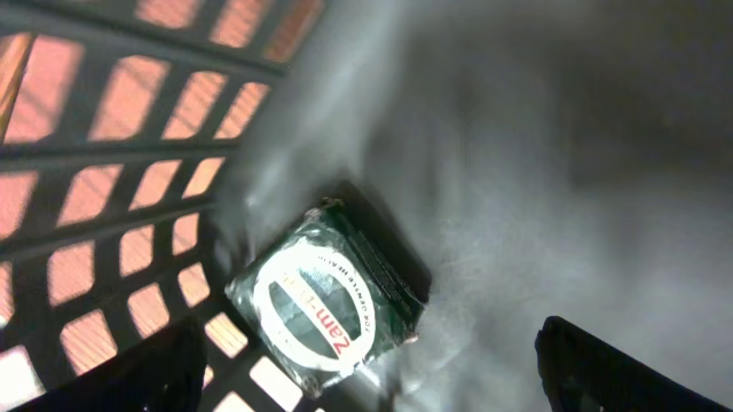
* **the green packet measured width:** 0.078 meters
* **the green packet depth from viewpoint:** 0.160 meters
